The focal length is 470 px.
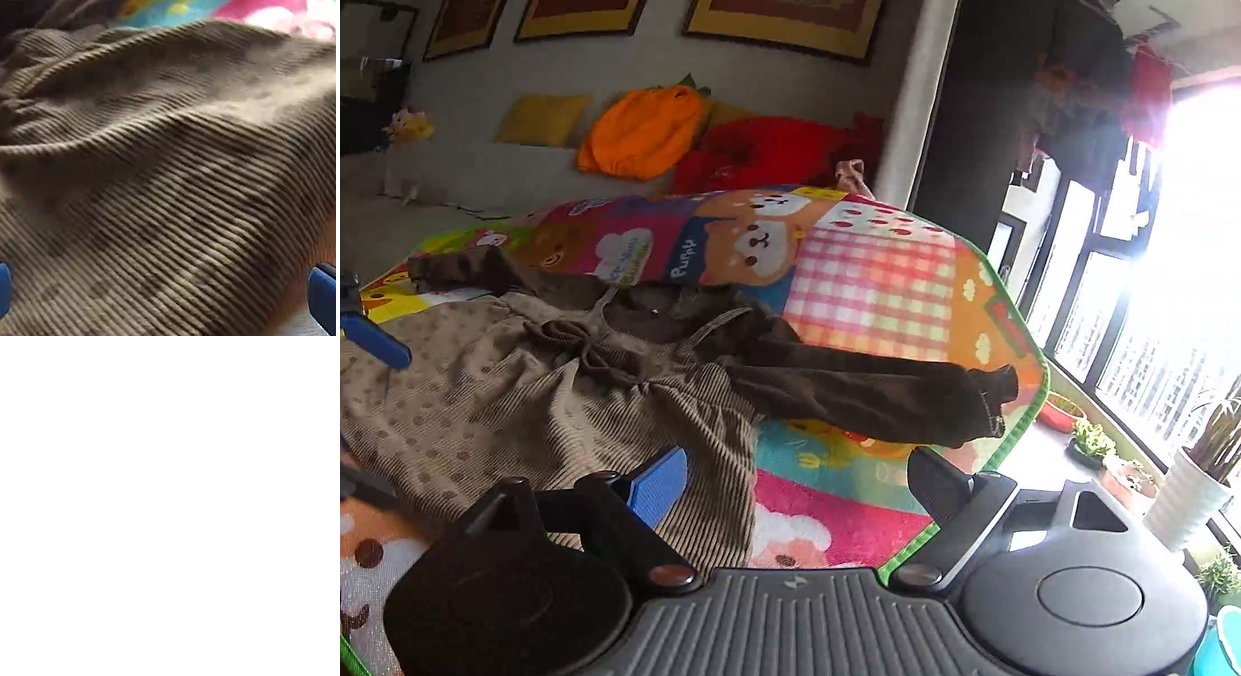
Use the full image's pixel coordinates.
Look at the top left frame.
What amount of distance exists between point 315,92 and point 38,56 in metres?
0.213

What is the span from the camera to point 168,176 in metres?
0.207

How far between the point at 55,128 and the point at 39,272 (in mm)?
111

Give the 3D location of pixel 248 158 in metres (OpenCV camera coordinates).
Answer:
(0.033, -0.004, 0.195)

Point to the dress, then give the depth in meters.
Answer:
[144, 140], 0.221 meters

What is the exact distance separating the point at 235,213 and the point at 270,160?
0.027 m

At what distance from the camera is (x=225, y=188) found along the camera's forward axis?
0.192 metres

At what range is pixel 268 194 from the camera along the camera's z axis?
0.599 feet

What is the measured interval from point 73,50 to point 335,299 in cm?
27.5

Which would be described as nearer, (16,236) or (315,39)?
(16,236)

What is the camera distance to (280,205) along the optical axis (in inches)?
7.14

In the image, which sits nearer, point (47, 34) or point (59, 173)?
point (59, 173)

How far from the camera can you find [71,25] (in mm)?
357

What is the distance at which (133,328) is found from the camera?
16.8 centimetres

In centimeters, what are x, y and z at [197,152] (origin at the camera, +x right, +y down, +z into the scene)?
(1.3, -0.7, 20.8)

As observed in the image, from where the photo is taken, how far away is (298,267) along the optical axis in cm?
17.9

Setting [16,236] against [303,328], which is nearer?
[303,328]

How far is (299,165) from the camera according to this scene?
189 mm
